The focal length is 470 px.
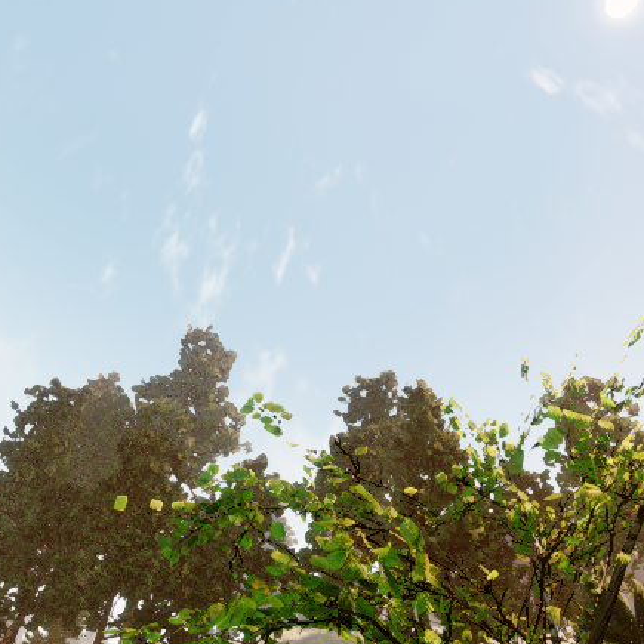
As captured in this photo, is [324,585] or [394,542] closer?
[324,585]

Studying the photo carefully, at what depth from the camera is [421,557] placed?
232 inches

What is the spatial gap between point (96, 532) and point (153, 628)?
9.21 meters

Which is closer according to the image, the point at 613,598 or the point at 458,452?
the point at 613,598

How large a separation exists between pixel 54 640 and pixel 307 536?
38621 millimetres

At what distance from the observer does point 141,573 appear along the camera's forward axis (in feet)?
111

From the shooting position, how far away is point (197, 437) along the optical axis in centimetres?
6629

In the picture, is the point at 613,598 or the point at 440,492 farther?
the point at 440,492

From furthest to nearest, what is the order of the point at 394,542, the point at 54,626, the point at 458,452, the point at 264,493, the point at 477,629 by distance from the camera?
the point at 54,626 → the point at 264,493 → the point at 458,452 → the point at 394,542 → the point at 477,629

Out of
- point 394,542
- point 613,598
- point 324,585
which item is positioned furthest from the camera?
point 394,542

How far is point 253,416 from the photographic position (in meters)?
6.20

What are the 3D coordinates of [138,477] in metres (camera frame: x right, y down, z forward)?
(-15.98, 13.84, 38.53)

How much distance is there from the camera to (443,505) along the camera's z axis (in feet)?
125

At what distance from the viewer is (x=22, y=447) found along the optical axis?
4114cm

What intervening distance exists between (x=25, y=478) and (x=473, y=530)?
39.6 metres

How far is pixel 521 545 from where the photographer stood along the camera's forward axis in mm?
6657

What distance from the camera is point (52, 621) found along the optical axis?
3552cm

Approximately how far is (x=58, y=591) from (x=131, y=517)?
787 cm

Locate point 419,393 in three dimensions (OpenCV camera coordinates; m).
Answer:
(9.07, 7.27, 46.00)

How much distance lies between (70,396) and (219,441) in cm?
2090

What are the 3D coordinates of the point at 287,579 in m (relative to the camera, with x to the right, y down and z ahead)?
(-2.92, 22.13, 38.13)

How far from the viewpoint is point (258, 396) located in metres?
6.21

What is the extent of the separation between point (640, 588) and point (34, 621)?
37.6 m
